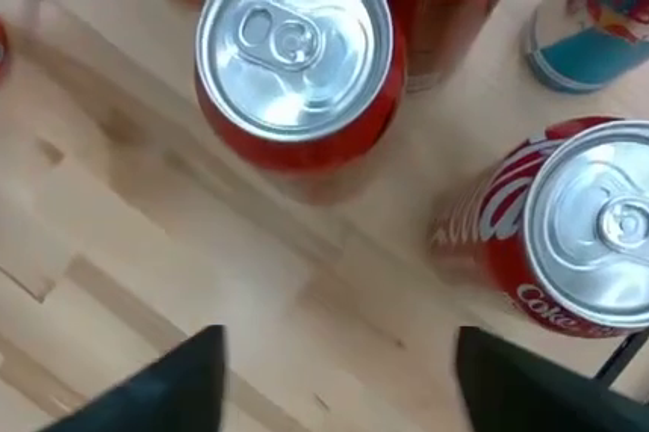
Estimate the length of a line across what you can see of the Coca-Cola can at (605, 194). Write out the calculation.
Real span ~ 5.9 cm
Opposite edges: (538, 322), (644, 121)
Span in the image = sqrt((644 - 538)**2 + (322 - 121)**2) = 227 px
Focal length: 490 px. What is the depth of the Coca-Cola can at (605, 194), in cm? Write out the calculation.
Depth = focal length * real span / span in the image = 490 * 5.9 / 227 = 12.7 cm
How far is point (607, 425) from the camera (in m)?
0.063
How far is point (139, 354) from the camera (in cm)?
31.3
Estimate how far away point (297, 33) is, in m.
0.134
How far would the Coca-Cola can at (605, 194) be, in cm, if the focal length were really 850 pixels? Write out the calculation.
Depth = focal length * real span / span in the image = 850 * 5.9 / 227 = 22.1 cm
